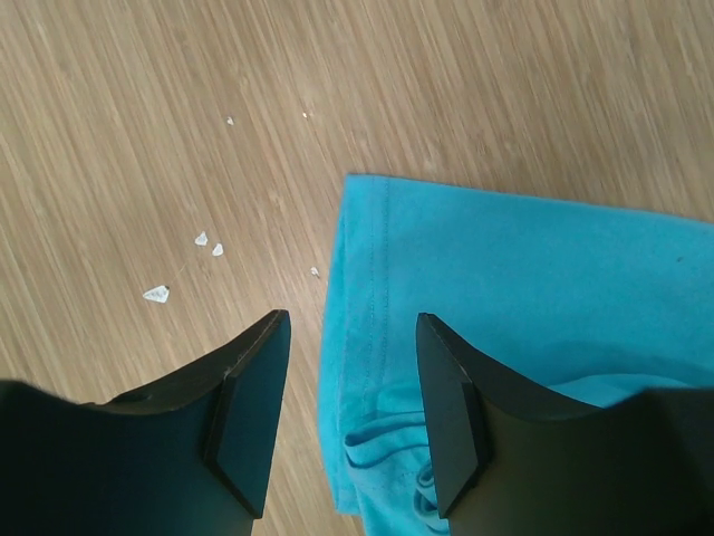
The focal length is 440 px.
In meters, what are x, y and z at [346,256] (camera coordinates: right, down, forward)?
(-0.006, -0.005, 0.200)

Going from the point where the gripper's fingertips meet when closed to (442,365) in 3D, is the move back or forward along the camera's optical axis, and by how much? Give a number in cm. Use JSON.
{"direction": "back", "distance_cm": 4.6}

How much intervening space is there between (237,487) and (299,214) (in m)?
0.14

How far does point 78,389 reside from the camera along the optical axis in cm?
25.5

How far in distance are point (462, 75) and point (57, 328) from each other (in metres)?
0.26

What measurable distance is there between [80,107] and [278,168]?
115 mm

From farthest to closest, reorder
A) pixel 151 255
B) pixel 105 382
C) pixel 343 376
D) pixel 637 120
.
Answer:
1. pixel 105 382
2. pixel 151 255
3. pixel 343 376
4. pixel 637 120

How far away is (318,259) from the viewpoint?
0.21 metres

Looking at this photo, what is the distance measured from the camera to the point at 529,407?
69 mm

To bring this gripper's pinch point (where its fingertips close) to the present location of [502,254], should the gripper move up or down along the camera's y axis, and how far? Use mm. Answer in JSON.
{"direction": "up", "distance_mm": 24}

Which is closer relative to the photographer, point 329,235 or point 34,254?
point 329,235

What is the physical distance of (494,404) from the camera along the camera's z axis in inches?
2.72

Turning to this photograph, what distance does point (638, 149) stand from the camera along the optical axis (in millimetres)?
167

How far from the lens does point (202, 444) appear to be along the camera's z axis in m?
0.07

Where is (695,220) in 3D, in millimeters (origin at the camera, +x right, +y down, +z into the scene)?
(129, -18, 166)

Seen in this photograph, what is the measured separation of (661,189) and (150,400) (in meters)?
0.19

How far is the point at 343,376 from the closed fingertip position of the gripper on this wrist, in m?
0.07

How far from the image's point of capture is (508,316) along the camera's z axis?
187 millimetres

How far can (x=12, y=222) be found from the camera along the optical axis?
24.8 centimetres

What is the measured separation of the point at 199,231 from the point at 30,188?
10.8cm

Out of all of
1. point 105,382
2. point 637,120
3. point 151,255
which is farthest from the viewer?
point 105,382

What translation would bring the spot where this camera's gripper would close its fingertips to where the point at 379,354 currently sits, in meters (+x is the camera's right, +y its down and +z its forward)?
(0.013, 0.022, 0.052)

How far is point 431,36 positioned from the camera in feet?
0.59

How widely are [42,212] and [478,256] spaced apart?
0.23m

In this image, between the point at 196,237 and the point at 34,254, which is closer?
the point at 196,237

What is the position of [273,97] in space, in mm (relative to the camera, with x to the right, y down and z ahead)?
(-39, -78, 199)

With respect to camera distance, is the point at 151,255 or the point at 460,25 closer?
the point at 460,25
